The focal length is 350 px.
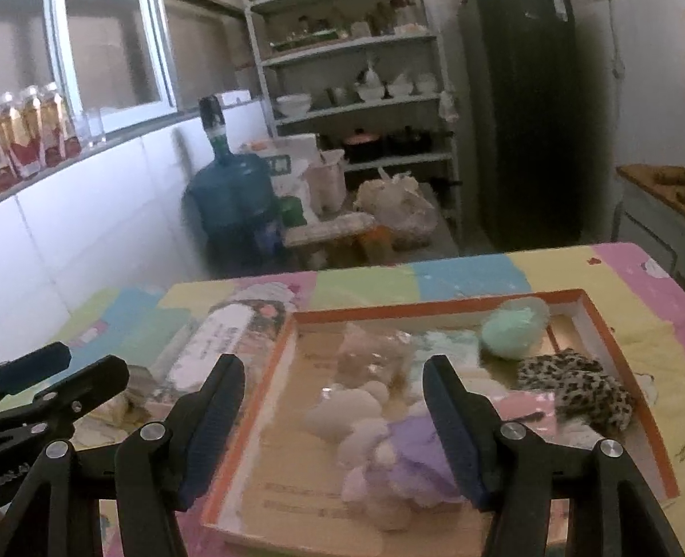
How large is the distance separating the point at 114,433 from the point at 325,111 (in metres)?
1.834

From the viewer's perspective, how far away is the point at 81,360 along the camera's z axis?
394 millimetres

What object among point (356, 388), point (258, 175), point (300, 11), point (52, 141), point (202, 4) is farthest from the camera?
point (300, 11)

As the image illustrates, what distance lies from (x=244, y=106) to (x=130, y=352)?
1.556 m

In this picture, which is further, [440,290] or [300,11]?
[300,11]

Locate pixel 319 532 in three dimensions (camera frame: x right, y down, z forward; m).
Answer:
(-0.014, 0.163, 0.183)

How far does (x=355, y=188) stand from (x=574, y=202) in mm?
1285

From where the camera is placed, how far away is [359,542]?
17.4 cm

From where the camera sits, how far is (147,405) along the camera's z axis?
241mm

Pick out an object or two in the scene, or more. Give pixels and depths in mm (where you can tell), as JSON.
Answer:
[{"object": "cream plush", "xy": [344, 415], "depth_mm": 223}, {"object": "orange-rimmed cardboard tray", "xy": [647, 426]}, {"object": "mint-green ball", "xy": [513, 329], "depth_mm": 252}, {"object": "purple plush", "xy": [418, 455], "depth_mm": 170}, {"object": "leopard-print cloth", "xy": [578, 386], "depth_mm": 185}]

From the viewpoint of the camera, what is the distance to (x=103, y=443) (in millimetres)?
264

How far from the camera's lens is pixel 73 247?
0.563 m

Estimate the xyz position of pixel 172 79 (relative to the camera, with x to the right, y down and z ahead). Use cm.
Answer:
(-61.5, -71.8, 102.3)

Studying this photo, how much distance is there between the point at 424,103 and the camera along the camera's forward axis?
185.6 centimetres

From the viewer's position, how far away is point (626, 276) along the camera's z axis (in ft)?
1.083

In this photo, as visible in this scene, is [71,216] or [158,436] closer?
[158,436]

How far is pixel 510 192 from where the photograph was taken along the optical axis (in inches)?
65.64

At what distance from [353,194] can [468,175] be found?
878 mm
